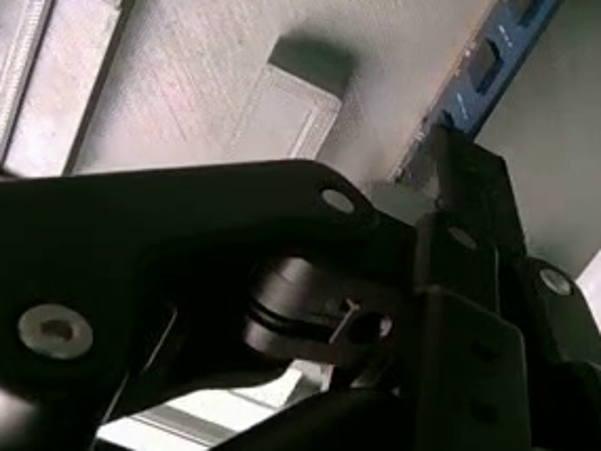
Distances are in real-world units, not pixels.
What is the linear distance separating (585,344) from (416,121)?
76 millimetres

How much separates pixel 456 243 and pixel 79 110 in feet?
0.315

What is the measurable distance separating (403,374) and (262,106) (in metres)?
0.095

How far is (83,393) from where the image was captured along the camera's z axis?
0.242 feet

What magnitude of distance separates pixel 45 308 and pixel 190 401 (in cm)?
17.2

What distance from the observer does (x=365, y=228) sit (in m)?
0.117

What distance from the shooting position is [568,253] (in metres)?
0.199

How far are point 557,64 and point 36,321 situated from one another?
0.132m

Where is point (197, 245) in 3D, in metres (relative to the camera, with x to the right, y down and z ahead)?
(-0.012, 0.002, 0.099)

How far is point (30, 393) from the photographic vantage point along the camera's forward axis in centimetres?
7.2

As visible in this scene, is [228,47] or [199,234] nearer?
[199,234]

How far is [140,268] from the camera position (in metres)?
0.091

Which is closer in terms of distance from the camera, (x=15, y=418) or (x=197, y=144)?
(x=15, y=418)

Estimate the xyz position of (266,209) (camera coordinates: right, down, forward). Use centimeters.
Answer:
(-0.4, -0.2, 10.9)

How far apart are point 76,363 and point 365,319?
5.0cm

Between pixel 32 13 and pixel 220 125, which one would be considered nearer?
pixel 32 13

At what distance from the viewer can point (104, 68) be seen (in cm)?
18.2

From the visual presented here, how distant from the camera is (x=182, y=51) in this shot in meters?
0.183

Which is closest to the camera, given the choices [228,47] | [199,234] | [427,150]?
[199,234]

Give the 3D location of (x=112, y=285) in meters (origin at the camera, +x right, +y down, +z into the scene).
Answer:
(-0.019, 0.006, 0.086)

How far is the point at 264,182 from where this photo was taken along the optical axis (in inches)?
4.56

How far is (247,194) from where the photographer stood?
0.111 metres

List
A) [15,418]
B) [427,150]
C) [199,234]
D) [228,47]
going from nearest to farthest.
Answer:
[15,418]
[199,234]
[427,150]
[228,47]
